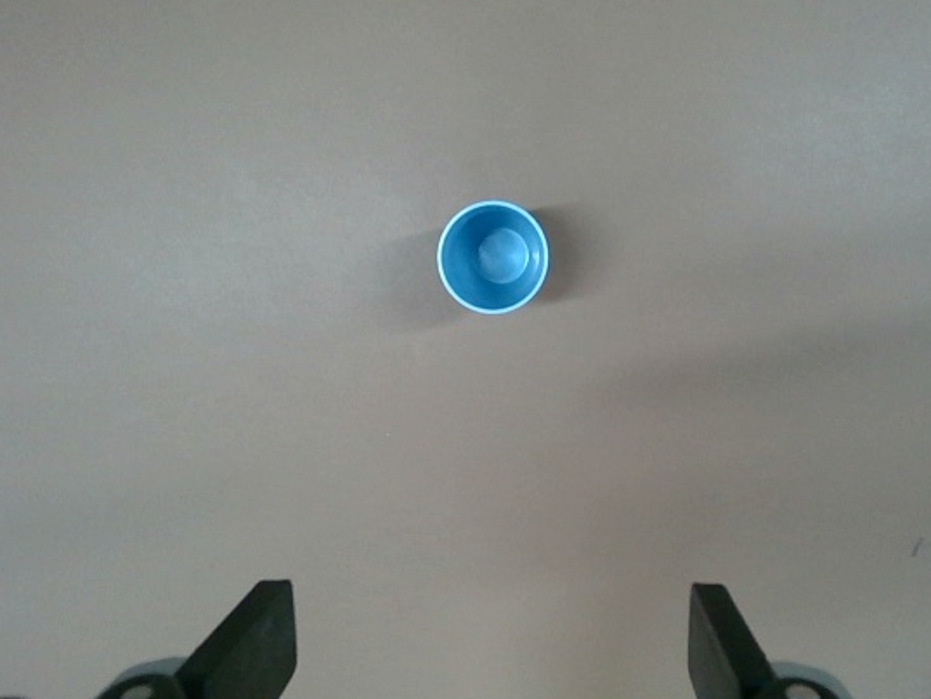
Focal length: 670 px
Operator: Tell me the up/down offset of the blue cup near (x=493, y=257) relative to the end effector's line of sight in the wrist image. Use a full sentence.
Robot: In the eye-in-hand camera, the up/down gap between the gripper's aim and the blue cup near (x=493, y=257) is 121 millimeters up.
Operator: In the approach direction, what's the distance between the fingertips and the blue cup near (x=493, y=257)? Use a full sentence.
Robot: The fingertips would come level with the blue cup near (x=493, y=257) after a forward move of 413 millimeters.
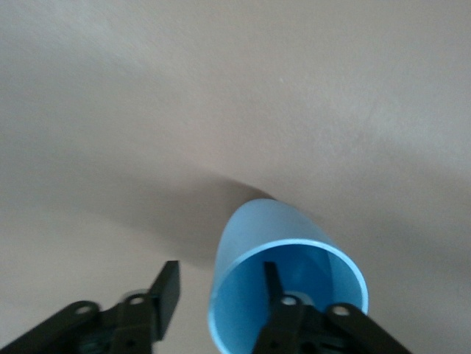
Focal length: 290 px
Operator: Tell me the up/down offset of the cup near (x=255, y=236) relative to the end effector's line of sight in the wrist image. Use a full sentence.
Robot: In the eye-in-hand camera, the up/down gap between the gripper's aim and the cup near (x=255, y=236) is 40 millimeters up.
